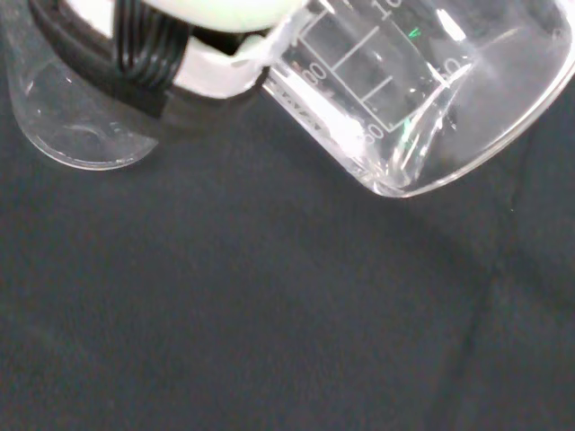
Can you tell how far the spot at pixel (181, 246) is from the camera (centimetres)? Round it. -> 24 cm
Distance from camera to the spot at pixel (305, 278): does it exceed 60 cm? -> nope
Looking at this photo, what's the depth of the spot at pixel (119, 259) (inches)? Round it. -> 9 in
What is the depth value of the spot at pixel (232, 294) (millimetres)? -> 241 mm
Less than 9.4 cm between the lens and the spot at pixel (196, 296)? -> nope
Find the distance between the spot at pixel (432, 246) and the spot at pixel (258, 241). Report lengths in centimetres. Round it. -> 10 cm
